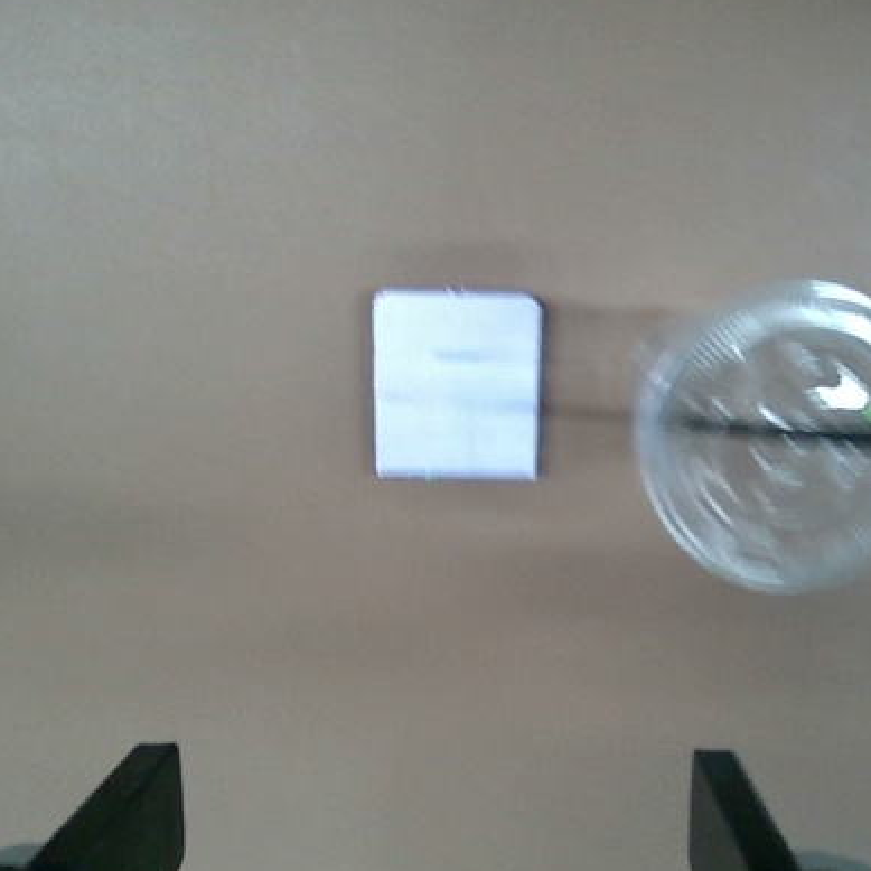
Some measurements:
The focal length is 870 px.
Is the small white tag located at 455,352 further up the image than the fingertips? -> Yes.
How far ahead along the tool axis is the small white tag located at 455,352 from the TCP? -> The small white tag located at 455,352 is 23.7 centimeters ahead.
